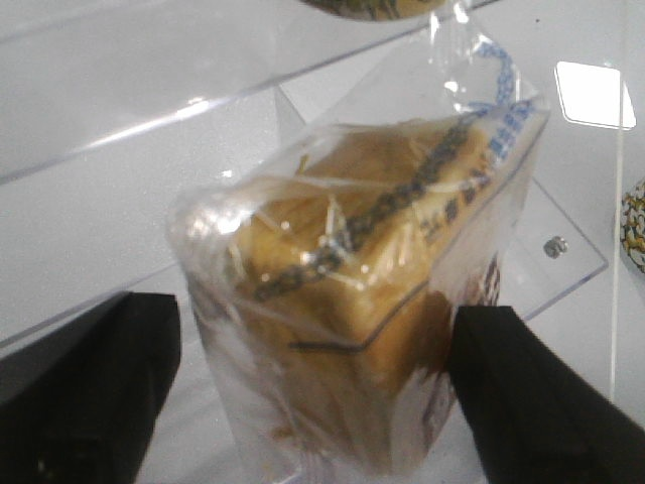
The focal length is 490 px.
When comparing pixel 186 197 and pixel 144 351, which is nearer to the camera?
pixel 144 351

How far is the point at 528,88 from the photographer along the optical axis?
1.326 feet

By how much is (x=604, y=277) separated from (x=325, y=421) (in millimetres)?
293

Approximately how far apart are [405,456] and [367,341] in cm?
4.9

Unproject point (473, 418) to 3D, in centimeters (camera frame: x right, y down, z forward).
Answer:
(2.8, 3.7, 9.3)

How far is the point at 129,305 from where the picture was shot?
10.3cm

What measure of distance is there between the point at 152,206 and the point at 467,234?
0.785 feet

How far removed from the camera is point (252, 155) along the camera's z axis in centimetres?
33.9

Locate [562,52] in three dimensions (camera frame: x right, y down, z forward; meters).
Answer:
(0.209, -0.145, 0.434)

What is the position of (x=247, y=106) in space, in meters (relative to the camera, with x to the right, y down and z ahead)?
(-0.055, -0.082, 0.359)

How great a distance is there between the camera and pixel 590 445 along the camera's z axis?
0.227 feet

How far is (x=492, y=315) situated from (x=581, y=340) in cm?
24.6

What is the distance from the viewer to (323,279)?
88 millimetres

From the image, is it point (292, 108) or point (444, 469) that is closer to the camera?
point (444, 469)

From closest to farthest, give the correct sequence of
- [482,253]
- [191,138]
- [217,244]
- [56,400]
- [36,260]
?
1. [56,400]
2. [217,244]
3. [482,253]
4. [36,260]
5. [191,138]

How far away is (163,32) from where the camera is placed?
0.38m

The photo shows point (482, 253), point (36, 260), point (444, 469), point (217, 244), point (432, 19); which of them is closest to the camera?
point (217, 244)

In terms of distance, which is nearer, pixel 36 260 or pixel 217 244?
pixel 217 244

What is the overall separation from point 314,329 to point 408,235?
2.6 cm

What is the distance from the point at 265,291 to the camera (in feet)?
0.30

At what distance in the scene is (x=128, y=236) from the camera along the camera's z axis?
0.30m

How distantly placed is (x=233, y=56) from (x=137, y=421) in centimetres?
33.9

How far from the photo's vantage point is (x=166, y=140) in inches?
13.24
